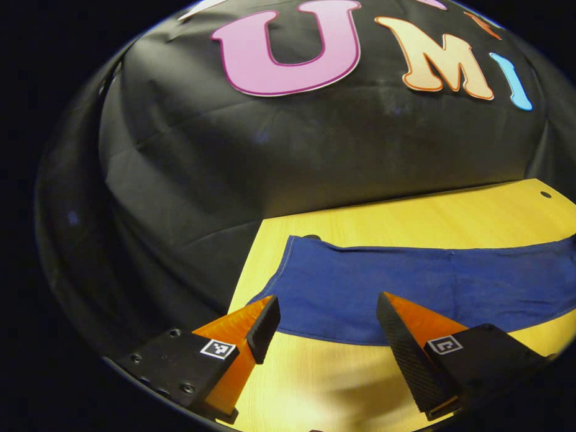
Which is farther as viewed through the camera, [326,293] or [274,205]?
[274,205]

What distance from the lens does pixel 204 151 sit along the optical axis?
434 mm

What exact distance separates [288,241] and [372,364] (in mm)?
306

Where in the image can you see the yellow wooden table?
[456,211]

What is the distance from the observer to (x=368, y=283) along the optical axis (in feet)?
0.920

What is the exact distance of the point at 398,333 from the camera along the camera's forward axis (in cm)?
8.3

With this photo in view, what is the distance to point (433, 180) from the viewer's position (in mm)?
402

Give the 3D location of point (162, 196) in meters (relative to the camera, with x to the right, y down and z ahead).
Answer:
(-0.375, -0.064, 0.500)

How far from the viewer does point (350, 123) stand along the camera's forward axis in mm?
354

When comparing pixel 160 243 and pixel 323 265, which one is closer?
pixel 323 265

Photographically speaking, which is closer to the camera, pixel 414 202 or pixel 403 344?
pixel 403 344

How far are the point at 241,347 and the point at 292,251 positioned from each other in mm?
327

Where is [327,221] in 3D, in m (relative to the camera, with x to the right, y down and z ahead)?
(0.096, 0.016, 0.478)

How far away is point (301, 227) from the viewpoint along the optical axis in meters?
0.486

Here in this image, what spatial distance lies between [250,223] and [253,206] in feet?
0.211

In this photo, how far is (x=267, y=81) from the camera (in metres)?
0.319

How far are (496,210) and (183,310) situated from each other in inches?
38.93

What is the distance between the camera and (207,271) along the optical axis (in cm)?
61.3
